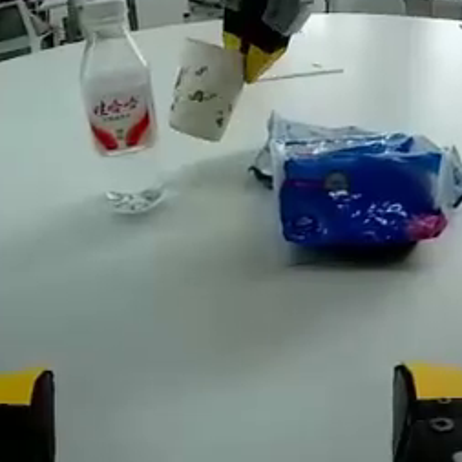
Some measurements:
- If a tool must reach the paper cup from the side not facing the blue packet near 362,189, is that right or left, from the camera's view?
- Left
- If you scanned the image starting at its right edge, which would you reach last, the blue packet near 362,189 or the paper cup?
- The paper cup
